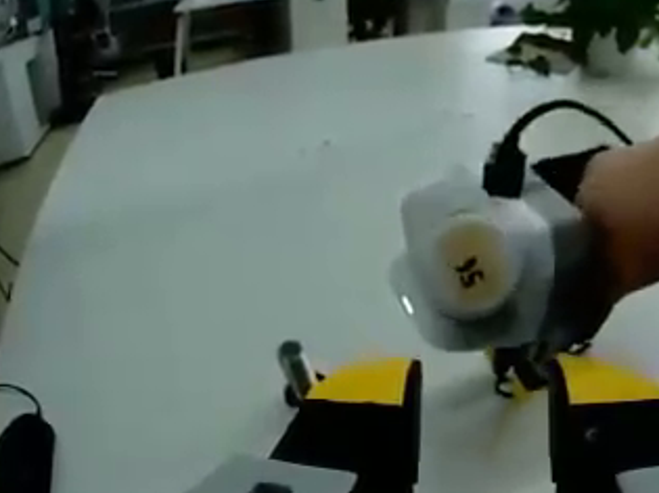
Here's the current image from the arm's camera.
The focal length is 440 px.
1. Can you tell how far the surface at (218, 406) is from the camera?
[1] 16.7 centimeters [2] 33.1 centimeters
2
2. Can you tell how far the surface at (515, 362) is from the camera?
[1] 209.7 centimeters [2] 25.8 centimeters [3] 51.8 centimeters [4] 104.3 centimeters
2
3. Can you tell how far the surface at (601, 216) is from the camera?
[1] 61.0 centimeters [2] 39.4 centimeters [3] 16.4 centimeters [4] 25.5 centimeters
3
4. Can you tell how far the surface at (557, 51) is from the camera?
[1] 78.7 centimeters [2] 41.2 centimeters
1
5. Can you tell how far the surface at (107, 38) is from the camera?
[1] 714.2 centimeters [2] 390.5 centimeters
2
6. Can you tell how far the surface at (256, 34) is from the camera?
[1] 188.3 centimeters [2] 43.3 centimeters [3] 90.3 centimeters [4] 392.6 centimeters
4
7. Estimate how far from the lens the surface at (344, 55) is.
[1] 169.1 centimeters [2] 106.6 centimeters [3] 268.0 centimeters
2
